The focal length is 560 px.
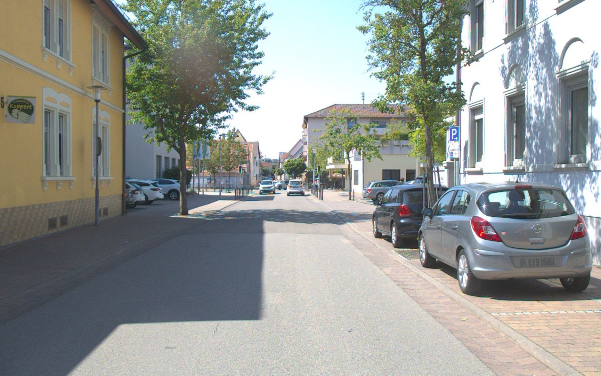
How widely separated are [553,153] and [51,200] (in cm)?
1301

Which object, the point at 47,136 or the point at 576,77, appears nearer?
the point at 576,77

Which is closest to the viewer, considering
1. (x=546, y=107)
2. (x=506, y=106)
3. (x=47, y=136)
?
(x=546, y=107)

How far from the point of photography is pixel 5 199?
12922mm

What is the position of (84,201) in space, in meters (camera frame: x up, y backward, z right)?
(-0.43, -18.64, -7.17)

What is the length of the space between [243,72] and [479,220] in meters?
22.6

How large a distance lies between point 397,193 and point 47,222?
31.2 feet

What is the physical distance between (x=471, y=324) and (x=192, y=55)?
18.7 meters

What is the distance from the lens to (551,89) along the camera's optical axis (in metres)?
11.9

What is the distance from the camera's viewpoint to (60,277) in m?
10.5

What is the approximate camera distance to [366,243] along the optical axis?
1485 centimetres

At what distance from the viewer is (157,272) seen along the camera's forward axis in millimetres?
10794

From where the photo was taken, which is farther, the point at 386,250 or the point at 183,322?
the point at 386,250

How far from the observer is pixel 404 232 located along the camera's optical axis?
12944 millimetres

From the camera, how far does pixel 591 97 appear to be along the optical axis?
10413 mm

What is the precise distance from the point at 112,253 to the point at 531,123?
33.6 feet

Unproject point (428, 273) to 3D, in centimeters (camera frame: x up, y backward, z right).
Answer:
(-141, -972, 221)

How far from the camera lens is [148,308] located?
7.80 m

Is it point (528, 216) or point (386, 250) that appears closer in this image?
point (528, 216)

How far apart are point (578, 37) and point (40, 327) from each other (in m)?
10.5

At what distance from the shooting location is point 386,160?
58.5m

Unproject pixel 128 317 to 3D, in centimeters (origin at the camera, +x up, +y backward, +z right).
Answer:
(-159, -728, -223)

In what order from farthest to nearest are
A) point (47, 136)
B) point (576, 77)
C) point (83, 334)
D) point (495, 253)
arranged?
point (47, 136)
point (576, 77)
point (495, 253)
point (83, 334)
